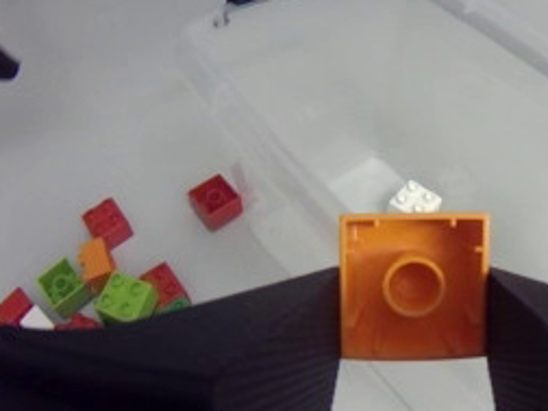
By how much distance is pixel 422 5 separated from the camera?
1.030ft

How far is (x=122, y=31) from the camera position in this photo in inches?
22.98

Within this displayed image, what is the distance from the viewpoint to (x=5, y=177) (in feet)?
1.446

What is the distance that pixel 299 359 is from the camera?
74mm

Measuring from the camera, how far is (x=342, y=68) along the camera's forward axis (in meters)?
0.347

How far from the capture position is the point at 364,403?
303 mm

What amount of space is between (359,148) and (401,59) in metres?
0.090

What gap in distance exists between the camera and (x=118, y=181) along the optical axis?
0.432 meters

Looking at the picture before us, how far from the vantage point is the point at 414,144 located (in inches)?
15.09

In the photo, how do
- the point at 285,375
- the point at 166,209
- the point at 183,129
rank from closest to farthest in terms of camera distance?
the point at 285,375
the point at 166,209
the point at 183,129

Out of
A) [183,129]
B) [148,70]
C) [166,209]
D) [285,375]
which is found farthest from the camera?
[148,70]

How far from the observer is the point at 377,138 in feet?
1.362

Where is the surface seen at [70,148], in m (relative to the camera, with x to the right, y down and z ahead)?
(-0.204, -0.048, 0.459)

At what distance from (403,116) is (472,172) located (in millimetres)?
75

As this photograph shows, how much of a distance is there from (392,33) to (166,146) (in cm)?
23.0

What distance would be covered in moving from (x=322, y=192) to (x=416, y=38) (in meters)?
0.203

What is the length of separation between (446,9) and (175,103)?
0.956 feet

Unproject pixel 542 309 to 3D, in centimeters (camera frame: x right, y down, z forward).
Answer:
(3.7, 1.6, 6.1)

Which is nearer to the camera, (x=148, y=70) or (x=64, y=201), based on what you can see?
(x=64, y=201)

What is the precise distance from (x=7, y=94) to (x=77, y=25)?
14.6cm

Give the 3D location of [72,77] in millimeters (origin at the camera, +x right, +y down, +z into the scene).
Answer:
(-241, -136, 530)

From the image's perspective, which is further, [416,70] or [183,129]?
[183,129]

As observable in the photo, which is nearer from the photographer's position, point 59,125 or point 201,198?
point 201,198
